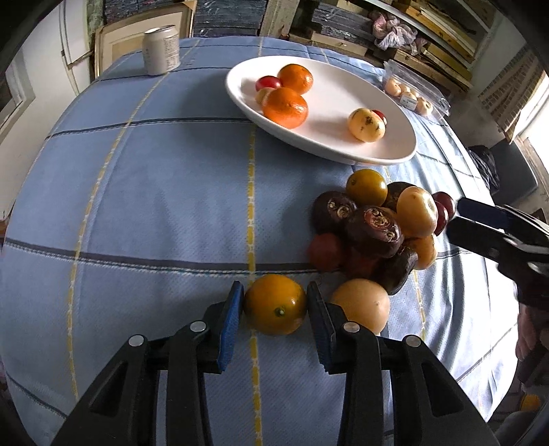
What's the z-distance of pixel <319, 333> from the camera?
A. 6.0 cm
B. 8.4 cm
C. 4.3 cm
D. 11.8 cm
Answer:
B
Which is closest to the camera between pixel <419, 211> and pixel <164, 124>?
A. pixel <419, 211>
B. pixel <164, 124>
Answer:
A
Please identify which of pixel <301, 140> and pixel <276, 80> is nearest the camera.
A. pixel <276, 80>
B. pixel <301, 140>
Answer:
B
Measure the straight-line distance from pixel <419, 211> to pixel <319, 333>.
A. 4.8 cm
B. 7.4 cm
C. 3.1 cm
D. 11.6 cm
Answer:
D
